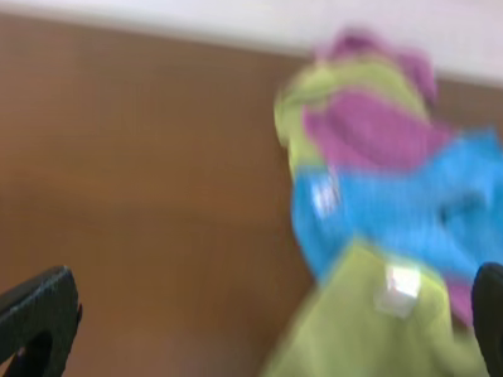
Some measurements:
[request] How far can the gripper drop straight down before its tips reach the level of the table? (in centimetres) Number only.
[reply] 18.1
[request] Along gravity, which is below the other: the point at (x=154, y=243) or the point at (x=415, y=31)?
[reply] point at (x=154, y=243)
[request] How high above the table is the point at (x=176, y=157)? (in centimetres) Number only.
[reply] 0.0
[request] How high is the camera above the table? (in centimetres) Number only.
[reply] 26.7
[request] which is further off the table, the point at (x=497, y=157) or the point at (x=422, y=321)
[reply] point at (x=497, y=157)
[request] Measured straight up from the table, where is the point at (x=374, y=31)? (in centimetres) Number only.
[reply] 4.9
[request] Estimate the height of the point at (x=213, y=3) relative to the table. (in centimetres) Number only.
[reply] 4.7
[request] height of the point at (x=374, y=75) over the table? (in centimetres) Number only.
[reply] 5.4
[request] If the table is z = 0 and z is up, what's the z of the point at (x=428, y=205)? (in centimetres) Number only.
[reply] 4.5
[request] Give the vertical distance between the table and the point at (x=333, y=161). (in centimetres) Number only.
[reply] 2.1
